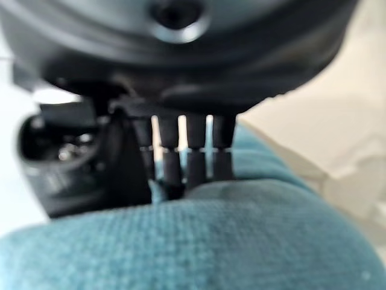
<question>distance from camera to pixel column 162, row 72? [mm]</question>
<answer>53 millimetres</answer>
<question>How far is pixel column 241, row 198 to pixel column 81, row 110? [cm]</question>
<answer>7.4 centimetres</answer>
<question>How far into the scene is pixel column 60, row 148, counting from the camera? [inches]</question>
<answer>2.6 inches</answer>
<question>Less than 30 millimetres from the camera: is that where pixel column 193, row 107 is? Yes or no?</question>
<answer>no</answer>
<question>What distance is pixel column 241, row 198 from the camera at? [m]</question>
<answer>0.085 metres</answer>
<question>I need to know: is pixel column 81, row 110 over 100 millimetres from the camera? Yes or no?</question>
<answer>no</answer>
